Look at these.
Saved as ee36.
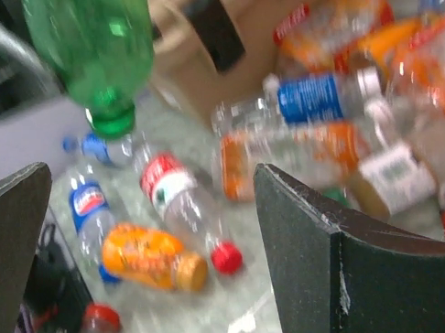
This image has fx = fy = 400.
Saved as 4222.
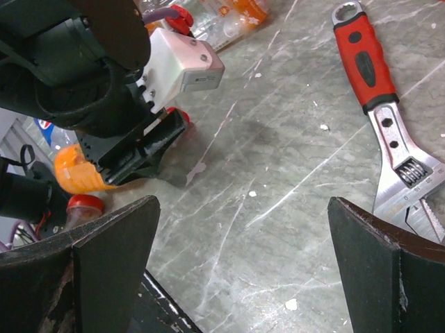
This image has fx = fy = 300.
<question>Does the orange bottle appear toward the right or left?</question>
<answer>Left</answer>
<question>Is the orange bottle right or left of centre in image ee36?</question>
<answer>Left</answer>
